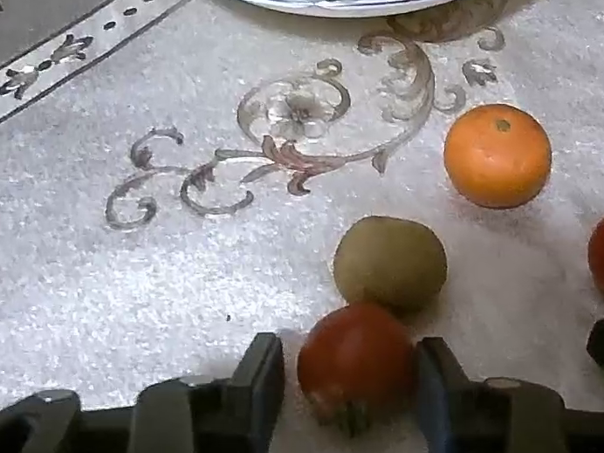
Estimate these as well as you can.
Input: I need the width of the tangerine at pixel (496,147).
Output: 3.1 centimeters
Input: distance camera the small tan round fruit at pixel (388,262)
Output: 16.3 centimeters
